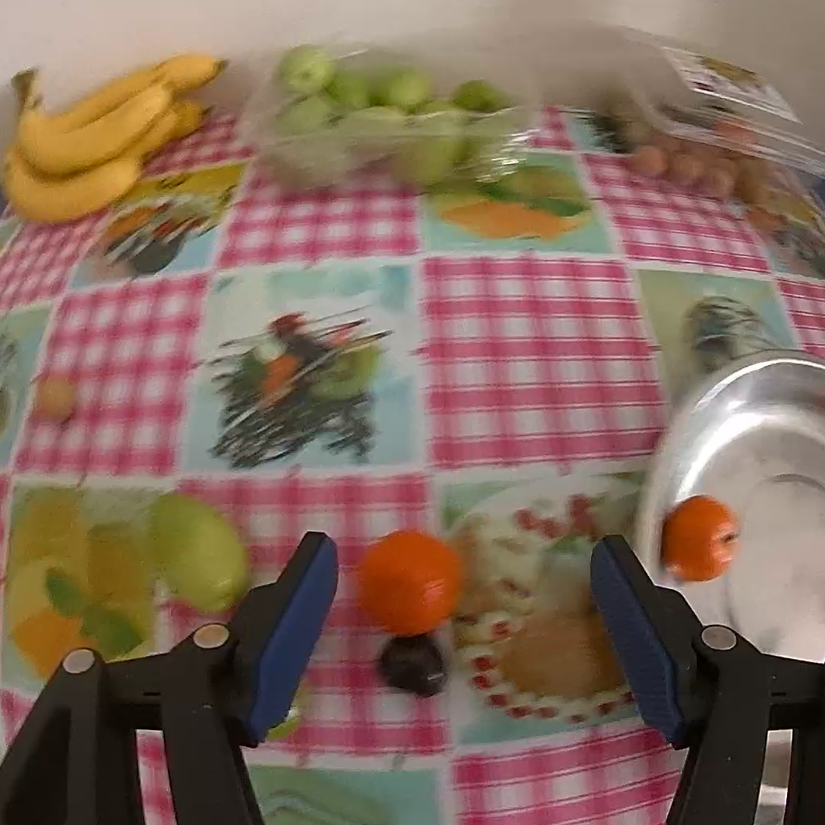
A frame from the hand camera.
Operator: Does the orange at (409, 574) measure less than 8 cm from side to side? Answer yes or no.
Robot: Yes
